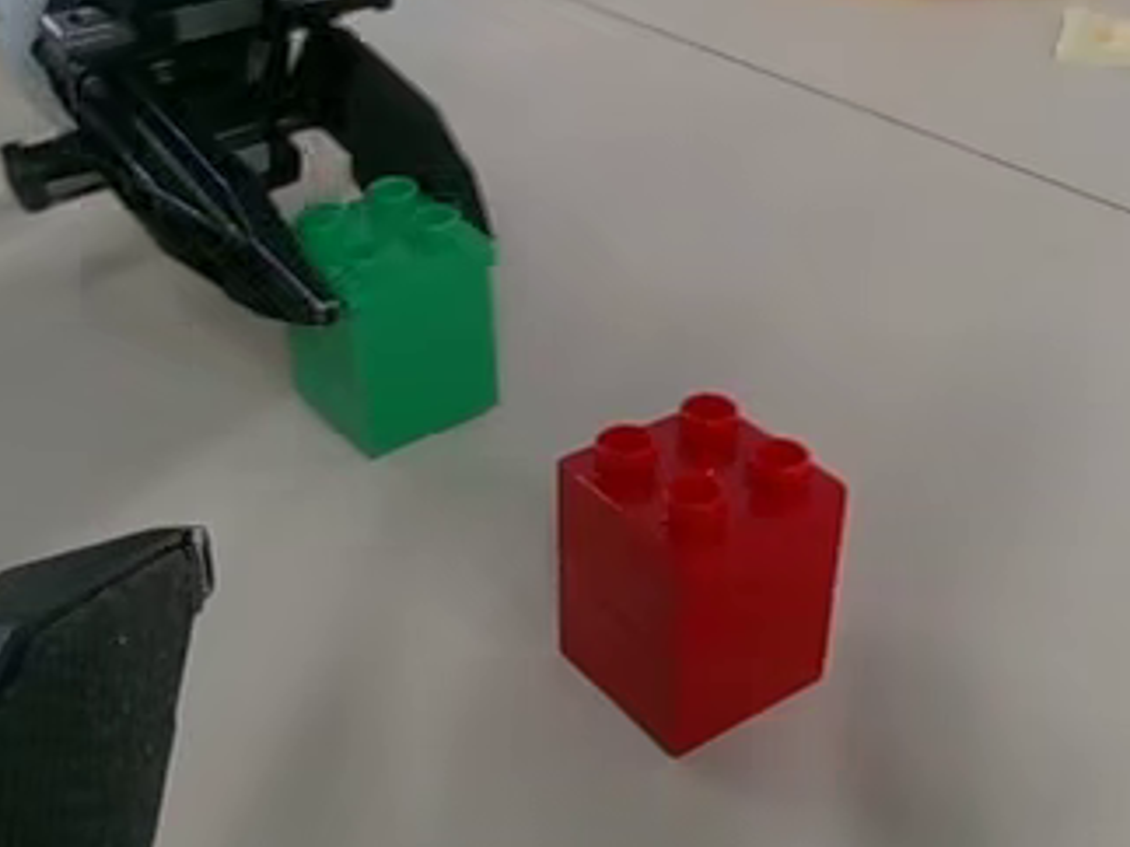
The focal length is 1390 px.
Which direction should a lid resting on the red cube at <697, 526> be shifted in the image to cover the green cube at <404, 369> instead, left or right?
left
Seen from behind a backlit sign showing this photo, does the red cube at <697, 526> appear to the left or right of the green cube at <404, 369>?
left
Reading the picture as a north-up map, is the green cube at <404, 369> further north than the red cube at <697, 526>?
yes
